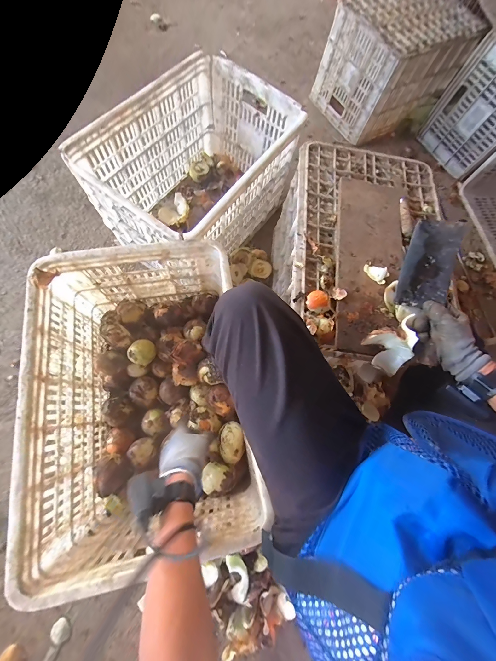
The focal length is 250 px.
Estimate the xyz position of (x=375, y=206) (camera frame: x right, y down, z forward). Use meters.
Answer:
(0.269, -0.260, 0.519)

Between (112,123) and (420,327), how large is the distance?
75.6 cm

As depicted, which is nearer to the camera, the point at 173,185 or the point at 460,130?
the point at 173,185

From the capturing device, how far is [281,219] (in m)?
0.745

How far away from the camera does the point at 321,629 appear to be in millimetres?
247

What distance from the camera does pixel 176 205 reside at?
2.642ft

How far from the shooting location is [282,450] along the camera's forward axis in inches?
12.07

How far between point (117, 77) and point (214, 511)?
60.42 inches

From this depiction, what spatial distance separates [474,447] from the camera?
1.147ft

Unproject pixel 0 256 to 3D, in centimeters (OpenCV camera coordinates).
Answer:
(-69.3, -20.6, 69.1)

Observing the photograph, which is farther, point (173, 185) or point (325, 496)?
point (173, 185)

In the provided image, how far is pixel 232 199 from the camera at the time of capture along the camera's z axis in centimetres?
54.6

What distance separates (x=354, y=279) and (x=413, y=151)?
100.4cm

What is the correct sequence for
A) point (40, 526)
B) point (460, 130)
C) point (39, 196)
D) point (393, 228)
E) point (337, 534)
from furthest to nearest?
1. point (460, 130)
2. point (39, 196)
3. point (393, 228)
4. point (40, 526)
5. point (337, 534)

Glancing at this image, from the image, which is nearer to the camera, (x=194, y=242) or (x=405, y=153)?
(x=194, y=242)

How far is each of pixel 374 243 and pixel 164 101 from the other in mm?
622

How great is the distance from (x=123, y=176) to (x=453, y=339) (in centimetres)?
81.4

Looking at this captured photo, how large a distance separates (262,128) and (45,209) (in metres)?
0.697

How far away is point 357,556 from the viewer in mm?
256

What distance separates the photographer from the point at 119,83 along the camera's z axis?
1009 mm

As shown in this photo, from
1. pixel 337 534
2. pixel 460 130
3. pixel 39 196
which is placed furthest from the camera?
pixel 460 130

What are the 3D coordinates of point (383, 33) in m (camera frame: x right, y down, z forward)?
(0.435, -0.956, 0.795)

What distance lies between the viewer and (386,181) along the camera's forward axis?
563 millimetres
